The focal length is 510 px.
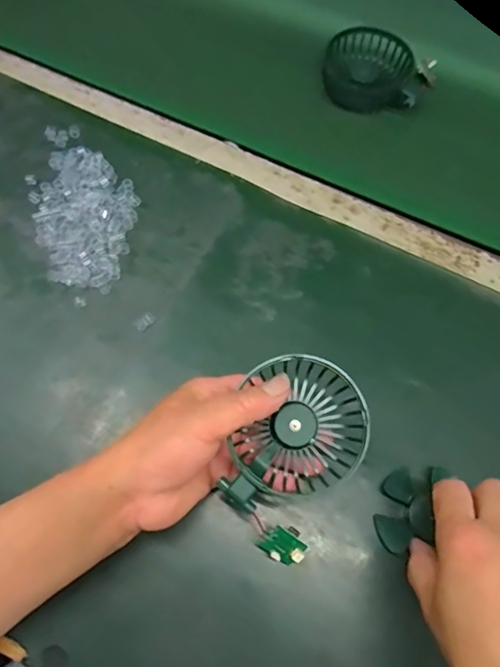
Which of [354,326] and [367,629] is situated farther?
[354,326]

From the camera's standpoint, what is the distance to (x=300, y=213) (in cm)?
45.5

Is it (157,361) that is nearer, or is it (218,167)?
(157,361)

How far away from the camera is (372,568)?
13.98 inches

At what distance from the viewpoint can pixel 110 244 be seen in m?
0.437

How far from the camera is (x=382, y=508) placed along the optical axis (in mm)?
370

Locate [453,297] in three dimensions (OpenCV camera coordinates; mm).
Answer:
(170, -30, 422)

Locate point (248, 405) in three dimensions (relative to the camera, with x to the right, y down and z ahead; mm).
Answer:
(-1, 44, 306)

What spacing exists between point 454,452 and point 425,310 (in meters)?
0.115

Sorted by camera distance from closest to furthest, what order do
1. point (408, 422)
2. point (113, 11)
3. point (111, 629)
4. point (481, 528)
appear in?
1. point (481, 528)
2. point (111, 629)
3. point (408, 422)
4. point (113, 11)

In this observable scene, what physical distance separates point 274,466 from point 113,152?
1.058 feet

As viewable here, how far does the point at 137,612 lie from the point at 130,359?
18.0cm

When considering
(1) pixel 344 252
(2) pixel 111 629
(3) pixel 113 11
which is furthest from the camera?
(3) pixel 113 11

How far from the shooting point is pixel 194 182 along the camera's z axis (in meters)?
0.464

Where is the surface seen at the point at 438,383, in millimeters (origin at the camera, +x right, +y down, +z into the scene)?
(147, 39, 395)

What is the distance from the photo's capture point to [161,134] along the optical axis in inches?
19.29

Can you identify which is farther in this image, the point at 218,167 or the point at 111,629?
the point at 218,167

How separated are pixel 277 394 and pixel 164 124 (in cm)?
32.3

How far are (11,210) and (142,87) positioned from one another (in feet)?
1.235

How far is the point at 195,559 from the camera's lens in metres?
0.352

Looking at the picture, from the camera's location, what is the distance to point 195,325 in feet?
1.365

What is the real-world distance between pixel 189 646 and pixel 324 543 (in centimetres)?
11.2

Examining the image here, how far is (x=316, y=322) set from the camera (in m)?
0.420
